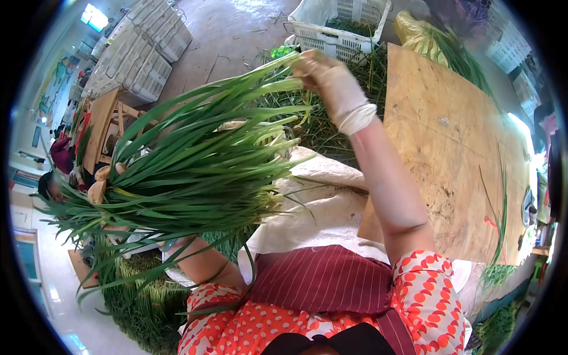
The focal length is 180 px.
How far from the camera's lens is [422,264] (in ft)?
0.507

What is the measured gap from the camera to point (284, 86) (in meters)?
0.218

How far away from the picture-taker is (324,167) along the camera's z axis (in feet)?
1.440

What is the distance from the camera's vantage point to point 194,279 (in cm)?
26.5

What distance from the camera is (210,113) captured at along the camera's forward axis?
177 millimetres

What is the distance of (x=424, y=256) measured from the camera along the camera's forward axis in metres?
0.161

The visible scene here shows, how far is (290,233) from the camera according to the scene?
398 millimetres

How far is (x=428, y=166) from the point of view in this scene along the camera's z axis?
0.333 m

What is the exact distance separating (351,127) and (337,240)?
0.884 ft

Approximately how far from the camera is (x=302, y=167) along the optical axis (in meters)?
0.458

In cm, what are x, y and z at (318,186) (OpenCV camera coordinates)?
(8.0, 2.4, 44.8)

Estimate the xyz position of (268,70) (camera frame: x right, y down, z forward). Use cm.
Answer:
(-2.0, -11.9, 17.7)

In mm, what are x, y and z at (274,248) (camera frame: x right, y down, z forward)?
(-25, 162, 389)
